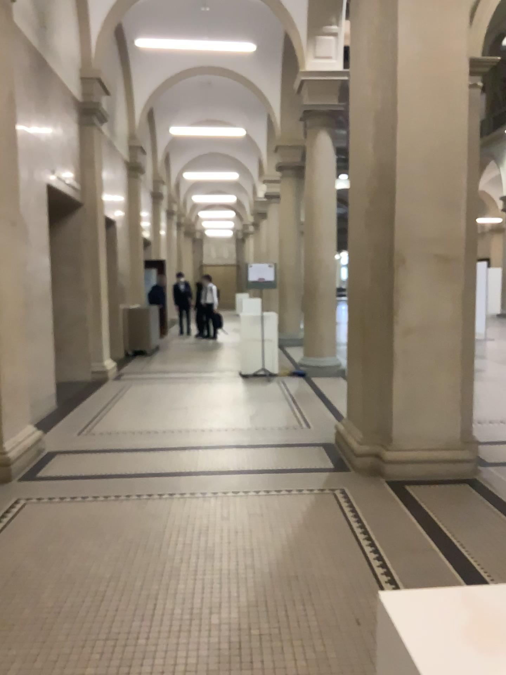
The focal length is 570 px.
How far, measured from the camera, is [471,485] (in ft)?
13.7

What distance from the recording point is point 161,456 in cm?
484

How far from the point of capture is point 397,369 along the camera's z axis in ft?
14.5

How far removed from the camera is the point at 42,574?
2977 mm

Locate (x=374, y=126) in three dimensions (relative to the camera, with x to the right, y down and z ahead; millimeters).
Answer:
(952, -1584, 4402)

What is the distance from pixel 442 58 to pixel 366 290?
1.80m

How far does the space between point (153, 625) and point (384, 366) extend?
273 cm

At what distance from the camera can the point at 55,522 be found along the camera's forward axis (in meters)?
3.61

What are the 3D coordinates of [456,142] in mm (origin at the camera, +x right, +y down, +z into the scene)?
(1553, -1428, 4305)

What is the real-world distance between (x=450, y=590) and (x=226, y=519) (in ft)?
9.25

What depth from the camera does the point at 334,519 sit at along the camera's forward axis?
3.63 m

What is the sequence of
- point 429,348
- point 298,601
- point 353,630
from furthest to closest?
point 429,348, point 298,601, point 353,630

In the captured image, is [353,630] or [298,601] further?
[298,601]

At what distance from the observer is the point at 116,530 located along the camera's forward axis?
348 cm

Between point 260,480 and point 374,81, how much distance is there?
126 inches

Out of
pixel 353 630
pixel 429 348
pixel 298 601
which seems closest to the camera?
pixel 353 630

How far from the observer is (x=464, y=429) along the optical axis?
4551 mm

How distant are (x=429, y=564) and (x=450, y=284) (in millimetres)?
2158

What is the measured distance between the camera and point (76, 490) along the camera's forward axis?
13.5 feet

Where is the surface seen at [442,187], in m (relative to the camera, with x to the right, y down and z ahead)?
(1.45, -1.09, 4.30)

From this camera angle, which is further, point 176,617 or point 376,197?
point 376,197

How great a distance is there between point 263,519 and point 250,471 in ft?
2.88
